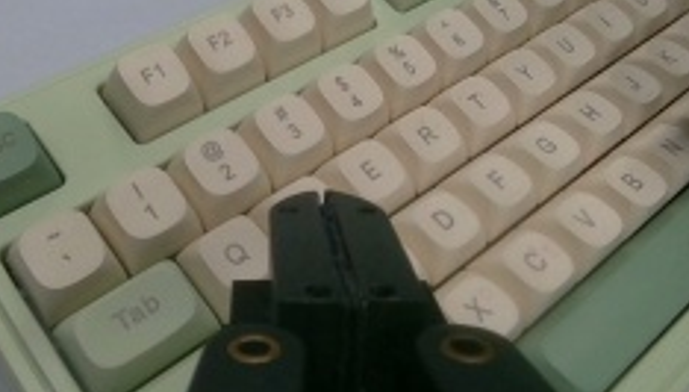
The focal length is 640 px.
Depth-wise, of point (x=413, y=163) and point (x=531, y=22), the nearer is point (x=413, y=163).
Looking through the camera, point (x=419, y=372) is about 6.9 centimeters away.
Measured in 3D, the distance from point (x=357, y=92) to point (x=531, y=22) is 6.6 centimeters.
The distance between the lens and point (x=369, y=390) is 7.6 centimeters.
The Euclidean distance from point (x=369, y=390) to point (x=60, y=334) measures 6.7 centimeters.
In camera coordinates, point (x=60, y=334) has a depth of 11.2 centimeters.
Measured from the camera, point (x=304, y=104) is 14.9 centimeters away.
